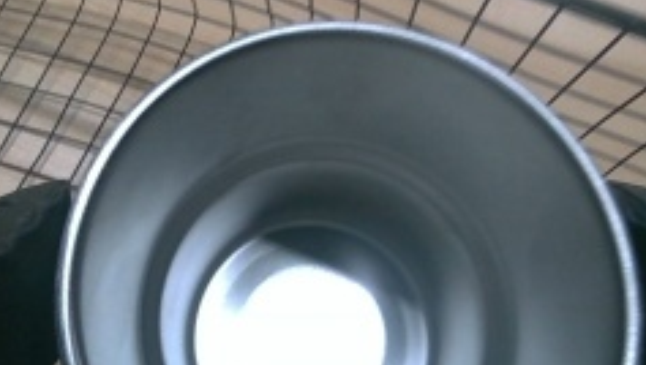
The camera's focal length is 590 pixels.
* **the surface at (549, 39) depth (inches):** 7.9
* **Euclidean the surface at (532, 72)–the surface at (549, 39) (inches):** 0.6
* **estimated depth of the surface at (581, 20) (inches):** 8.1
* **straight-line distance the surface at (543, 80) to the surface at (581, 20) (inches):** 1.1
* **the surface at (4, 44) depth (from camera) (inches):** 7.4
